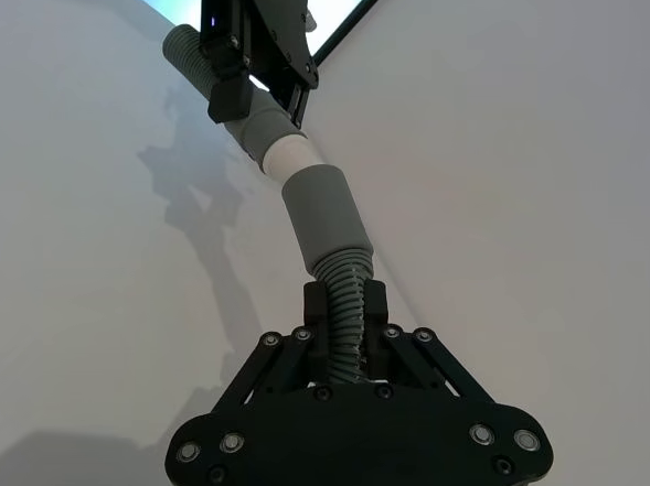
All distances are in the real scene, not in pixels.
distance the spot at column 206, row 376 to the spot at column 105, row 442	2.7 inches
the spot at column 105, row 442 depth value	7.8 inches
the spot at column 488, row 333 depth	21.3 inches
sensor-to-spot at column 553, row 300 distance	19.8 inches
